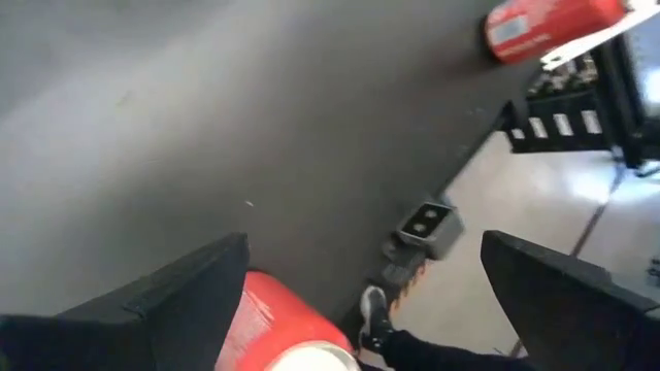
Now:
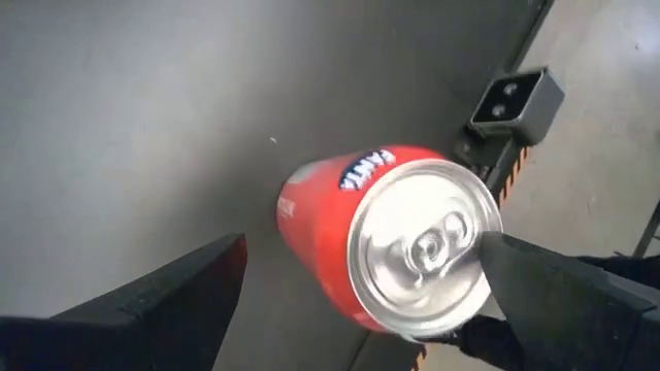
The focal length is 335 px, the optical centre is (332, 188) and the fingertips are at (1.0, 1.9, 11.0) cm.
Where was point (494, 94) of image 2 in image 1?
[419, 214]
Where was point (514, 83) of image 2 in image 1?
[434, 211]
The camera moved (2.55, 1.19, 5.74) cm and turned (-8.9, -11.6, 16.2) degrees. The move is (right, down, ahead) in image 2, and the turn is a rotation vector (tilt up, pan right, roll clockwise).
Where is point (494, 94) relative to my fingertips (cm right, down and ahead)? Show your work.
Match in image 1: (419, 214)
Lens distortion: small
Corrected for the turn = (419, 214) rotated by (8.9, 11.6, -16.2) degrees = (493, 125)
Parallax in y = 125 - 94 = 31 px
Pixels from centre = 125 - 188 = -63 px
Depth = (focal length * move down - pixels from centre * move ahead) / parallax = (335 * 1.19 - (-63) * 5.74) / 31 = (398.65 - (-361.62)) / 31 = 760.27 / 31 = 24.5 cm
Right of the camera = (x - centre x) * depth / focal length = (494 - 332) * 24.5 / 335 = 11.8 cm
Down from the camera = (y - centre y) * depth / focal length = (94 - 188) * 24.5 / 335 = -6.9 cm
Offset = (right, down, depth) - fingertips = (11.8, -6.9, 24.5) - (1.0, 1.9, 11.0) = (10.8, -8.8, 13.5) cm
Between the fingers? no
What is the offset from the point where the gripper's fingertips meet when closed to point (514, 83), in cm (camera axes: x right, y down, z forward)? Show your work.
Match in image 1: (434, 211)
Lens distortion: small
Corrected for the turn = (434, 211) rotated by (8.9, 11.6, -16.2) degrees = (510, 117)
Parallax in y = 117 - 83 = 34 px
Pixels from centre = 117 - 188 = -71 px
Depth = (focal length * move down - pixels from centre * move ahead) / parallax = (335 * 1.19 - (-71) * 5.74) / 34 = (398.65 - (-407.54)) / 34 = 806.19 / 34 = 23.7 cm
Right of the camera = (x - centre x) * depth / focal length = (514 - 332) * 23.7 / 335 = 12.9 cm
Down from the camera = (y - centre y) * depth / focal length = (83 - 188) * 23.7 / 335 = -7.4 cm
Offset = (right, down, depth) - fingertips = (12.9, -7.4, 23.7) - (1.0, 1.9, 11.0) = (11.9, -9.3, 12.7) cm
Between the fingers? no
